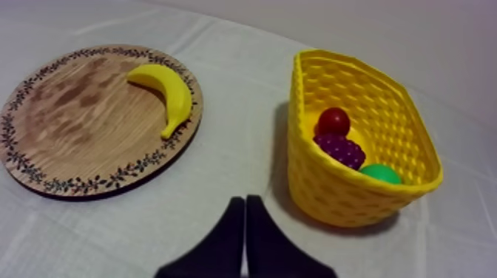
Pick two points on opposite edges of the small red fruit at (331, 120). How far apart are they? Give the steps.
True span ≈ 4.5 cm
Edges: (318, 120), (350, 121)
Span in pixels = √((350 − 318)² + (121 − 120)²) = 32 px
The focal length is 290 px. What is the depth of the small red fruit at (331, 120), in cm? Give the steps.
Depth = focal length × true span / span in pixels = 290 × 4.5 / 32 = 40.8 cm
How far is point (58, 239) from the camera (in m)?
0.22
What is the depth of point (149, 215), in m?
0.27
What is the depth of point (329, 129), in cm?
38.3
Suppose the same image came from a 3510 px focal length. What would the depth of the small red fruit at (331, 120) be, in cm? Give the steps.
Depth = focal length × true span / span in pixels = 3510 × 4.5 / 32 = 493.6 cm
